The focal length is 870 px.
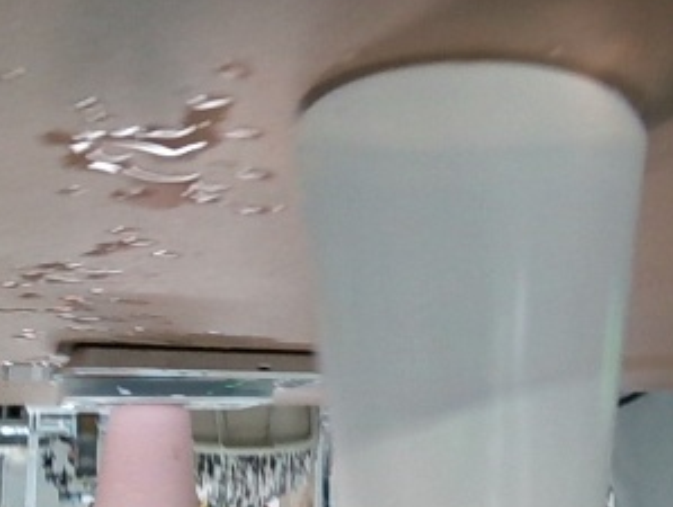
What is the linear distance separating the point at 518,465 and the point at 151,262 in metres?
0.21

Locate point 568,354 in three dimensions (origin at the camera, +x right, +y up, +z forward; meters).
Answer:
(0.041, -0.018, 0.150)

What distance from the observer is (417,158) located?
152 mm

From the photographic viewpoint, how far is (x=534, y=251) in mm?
149

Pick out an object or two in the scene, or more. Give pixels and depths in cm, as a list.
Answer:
- bottle [471, 449]: 14.6 cm

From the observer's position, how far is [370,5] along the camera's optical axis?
13.0 centimetres

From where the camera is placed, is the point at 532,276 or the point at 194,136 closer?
the point at 532,276

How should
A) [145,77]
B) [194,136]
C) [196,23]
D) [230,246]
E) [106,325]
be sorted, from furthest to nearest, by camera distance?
[106,325] > [230,246] > [194,136] > [145,77] > [196,23]

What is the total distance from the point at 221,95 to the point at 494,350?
69 mm

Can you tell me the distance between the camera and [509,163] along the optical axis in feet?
0.49

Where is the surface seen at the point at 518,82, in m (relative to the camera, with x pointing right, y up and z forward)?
(0.031, 0.029, 0.147)

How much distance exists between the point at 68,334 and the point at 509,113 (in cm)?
46.2

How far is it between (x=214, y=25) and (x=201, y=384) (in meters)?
0.50

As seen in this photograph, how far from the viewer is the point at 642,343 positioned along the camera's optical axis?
1.945ft

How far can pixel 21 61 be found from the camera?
154 mm

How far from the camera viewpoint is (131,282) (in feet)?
1.23

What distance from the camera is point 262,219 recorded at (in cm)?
26.2

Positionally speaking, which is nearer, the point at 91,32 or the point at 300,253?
the point at 91,32
